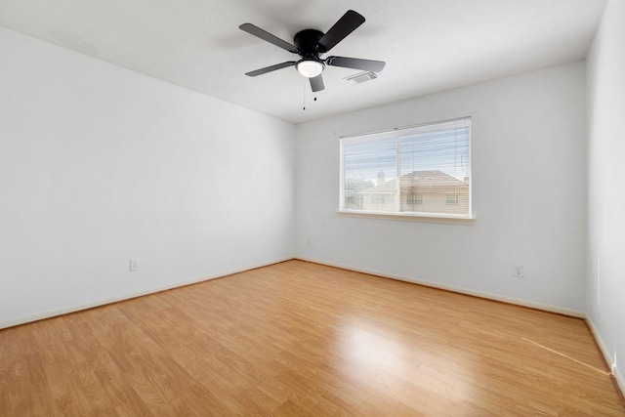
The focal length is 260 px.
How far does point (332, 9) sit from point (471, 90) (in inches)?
85.0

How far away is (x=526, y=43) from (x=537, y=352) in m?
2.56

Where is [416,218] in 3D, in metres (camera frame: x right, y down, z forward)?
(1.41, 0.13, 3.53)

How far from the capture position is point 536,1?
1815mm

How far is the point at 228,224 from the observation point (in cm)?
395

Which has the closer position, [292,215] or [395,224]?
[395,224]

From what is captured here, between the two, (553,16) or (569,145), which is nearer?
(553,16)

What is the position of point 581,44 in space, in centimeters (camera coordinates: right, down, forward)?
(237, -145, 230)

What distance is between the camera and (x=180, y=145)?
3381mm

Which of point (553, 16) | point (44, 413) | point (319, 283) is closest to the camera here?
point (44, 413)

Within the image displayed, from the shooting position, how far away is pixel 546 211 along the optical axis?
2705mm

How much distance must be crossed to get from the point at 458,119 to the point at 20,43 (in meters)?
4.48

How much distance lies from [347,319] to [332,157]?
2.81m

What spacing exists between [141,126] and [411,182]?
3.50m

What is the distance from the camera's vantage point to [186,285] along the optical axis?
343cm

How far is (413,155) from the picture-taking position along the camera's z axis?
12.0ft

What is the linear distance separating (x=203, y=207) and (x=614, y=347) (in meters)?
4.12

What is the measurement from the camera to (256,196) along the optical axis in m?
4.35

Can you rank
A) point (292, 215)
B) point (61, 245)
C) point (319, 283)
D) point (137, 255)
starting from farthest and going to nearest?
point (292, 215) → point (319, 283) → point (137, 255) → point (61, 245)

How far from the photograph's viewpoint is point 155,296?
120 inches

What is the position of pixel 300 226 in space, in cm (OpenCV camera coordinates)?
(-23, 34, 500)

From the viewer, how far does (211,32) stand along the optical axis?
2.21 metres

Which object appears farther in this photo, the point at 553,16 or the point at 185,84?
the point at 185,84
